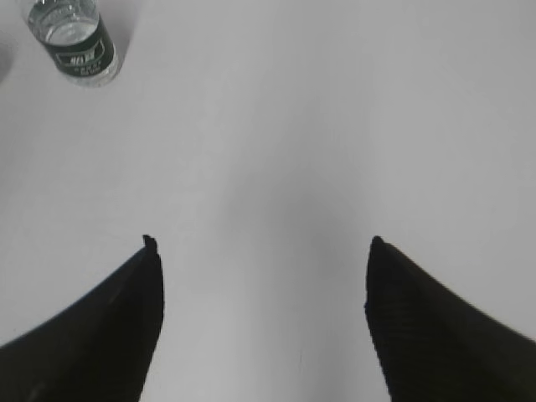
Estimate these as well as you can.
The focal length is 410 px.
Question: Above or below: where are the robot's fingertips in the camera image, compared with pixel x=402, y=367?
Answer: The robot's fingertips appear above pixel x=402, y=367 in the camera image.

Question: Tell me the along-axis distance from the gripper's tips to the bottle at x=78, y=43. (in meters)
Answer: To be level with the bottle at x=78, y=43, the gripper must still advance 0.31 meters.

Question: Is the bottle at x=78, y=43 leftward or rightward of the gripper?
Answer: Aligning the TCP with the bottle at x=78, y=43 requires a shift to the left.

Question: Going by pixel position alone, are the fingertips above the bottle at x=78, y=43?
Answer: No.

